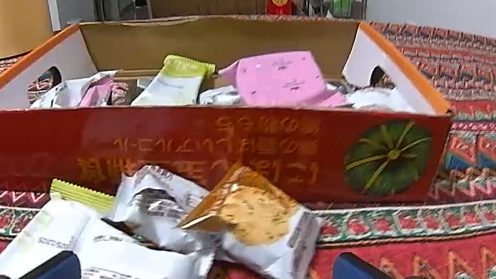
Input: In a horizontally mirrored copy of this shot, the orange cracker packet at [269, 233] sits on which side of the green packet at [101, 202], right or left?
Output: Left
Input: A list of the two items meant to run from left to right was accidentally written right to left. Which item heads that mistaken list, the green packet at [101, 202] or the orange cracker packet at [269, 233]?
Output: The orange cracker packet
